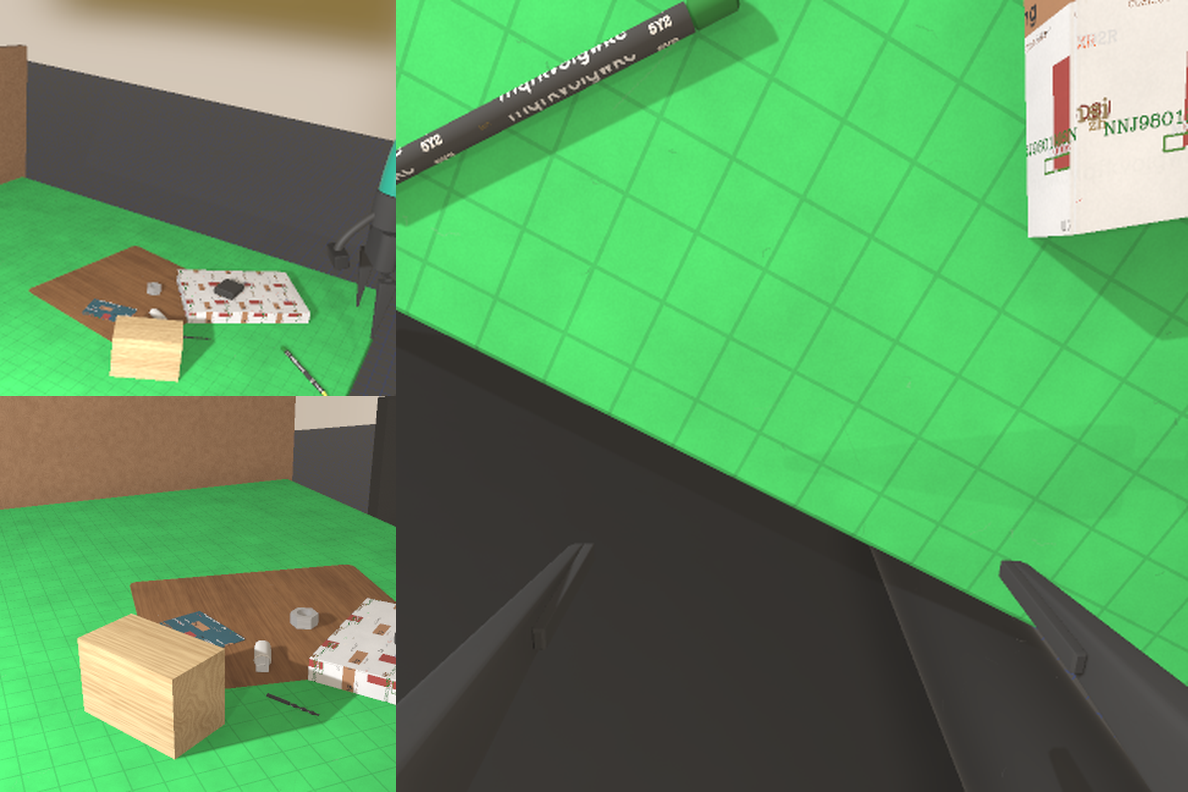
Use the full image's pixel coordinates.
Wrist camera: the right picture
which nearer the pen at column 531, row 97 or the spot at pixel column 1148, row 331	pen at column 531, row 97
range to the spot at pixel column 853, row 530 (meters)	0.191
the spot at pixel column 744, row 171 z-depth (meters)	0.157
